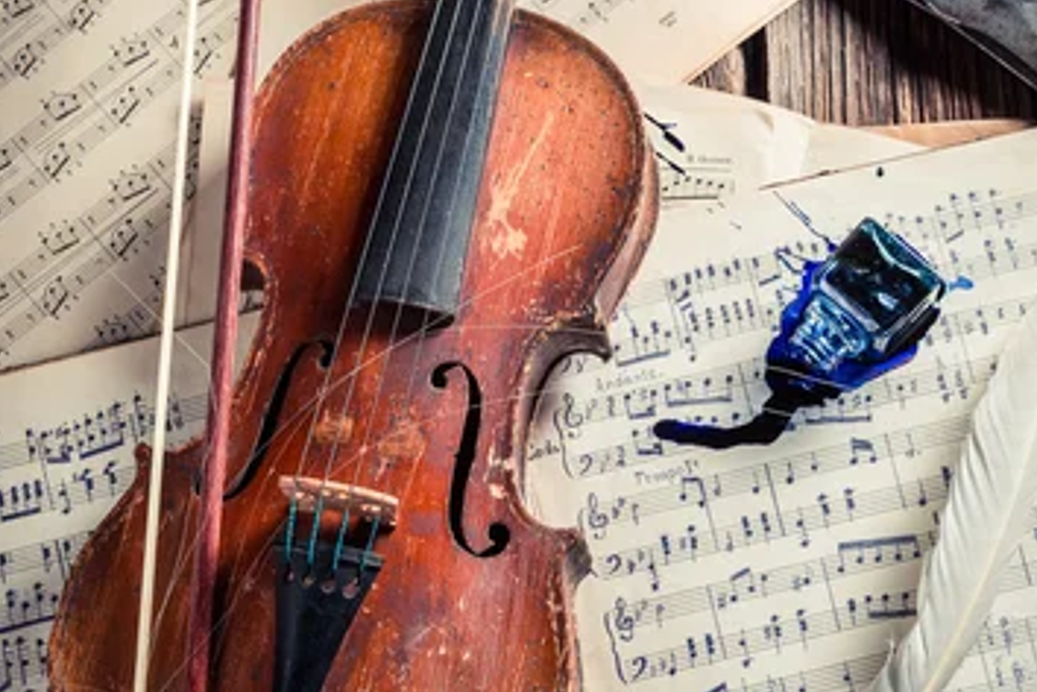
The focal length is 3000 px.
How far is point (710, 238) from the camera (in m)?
1.29
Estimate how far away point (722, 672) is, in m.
1.25
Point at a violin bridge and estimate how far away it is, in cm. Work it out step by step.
Pixel: (341, 499)
Edges: (279, 485), (396, 514)
Size in the image = √((396 − 279)² + (514 − 485)²) = 121 px
Physical size ≈ 4.5 cm
Distance from the camera = focal length × physical size / size in the image = 3000 × 4.5 / 121 = 111.6 cm
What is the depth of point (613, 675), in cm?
124.8
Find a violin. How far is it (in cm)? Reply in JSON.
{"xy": [391, 391], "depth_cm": 114.1}
